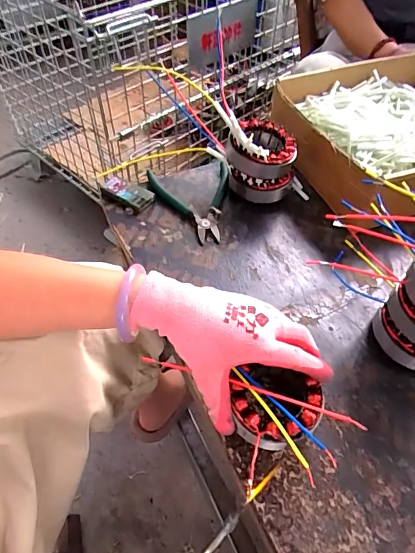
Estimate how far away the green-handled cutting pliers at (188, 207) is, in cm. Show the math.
Opposite edges: (218, 160), (218, 244)
True size across the line of sight: about 11.3 cm
Size in pixels = 244 - 160 = 84 px
Focal length: about 400 px
Distance = focal length * true size / size in pixels = 400 * 11.3 / 84 = 53.8 cm
